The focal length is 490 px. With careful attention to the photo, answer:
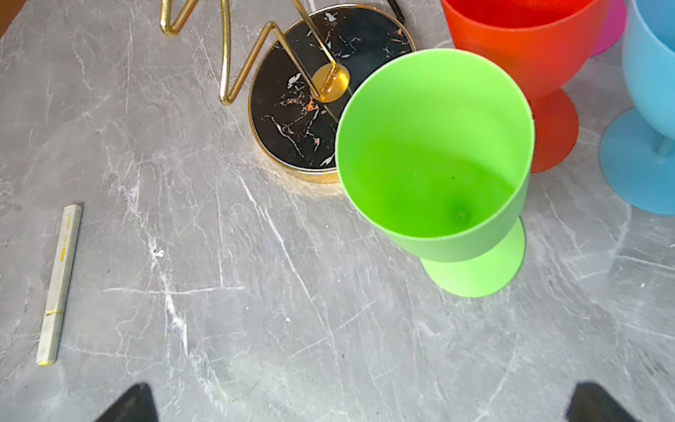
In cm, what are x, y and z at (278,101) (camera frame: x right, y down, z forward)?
(-5.1, -9.1, 41.9)

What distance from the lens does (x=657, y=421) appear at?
28.7 cm

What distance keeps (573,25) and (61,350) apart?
0.458 metres

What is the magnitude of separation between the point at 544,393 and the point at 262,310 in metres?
0.205

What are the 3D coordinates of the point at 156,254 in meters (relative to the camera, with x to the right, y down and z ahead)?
(-0.155, 0.031, 0.444)

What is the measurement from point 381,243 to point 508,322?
0.102 metres

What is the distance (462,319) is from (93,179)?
374mm

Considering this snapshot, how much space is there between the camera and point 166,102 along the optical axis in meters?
0.493

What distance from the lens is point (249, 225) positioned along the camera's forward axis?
41.9 cm

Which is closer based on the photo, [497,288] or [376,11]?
[497,288]

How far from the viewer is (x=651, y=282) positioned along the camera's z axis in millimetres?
304

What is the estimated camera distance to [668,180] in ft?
1.023

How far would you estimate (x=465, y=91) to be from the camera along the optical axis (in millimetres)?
227

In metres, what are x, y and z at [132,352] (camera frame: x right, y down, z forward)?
(-0.164, 0.101, 0.424)

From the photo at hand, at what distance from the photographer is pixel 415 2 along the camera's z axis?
1.388 ft

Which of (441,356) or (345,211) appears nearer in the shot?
(441,356)

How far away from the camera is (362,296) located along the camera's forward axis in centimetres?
36.8

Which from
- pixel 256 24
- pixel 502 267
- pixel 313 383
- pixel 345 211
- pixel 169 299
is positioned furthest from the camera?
pixel 256 24

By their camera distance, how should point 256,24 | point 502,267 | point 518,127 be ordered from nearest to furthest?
point 518,127, point 502,267, point 256,24

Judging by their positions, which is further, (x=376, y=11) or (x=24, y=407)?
(x=24, y=407)

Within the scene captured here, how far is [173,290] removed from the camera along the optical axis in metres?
0.428

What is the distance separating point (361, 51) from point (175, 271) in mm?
234
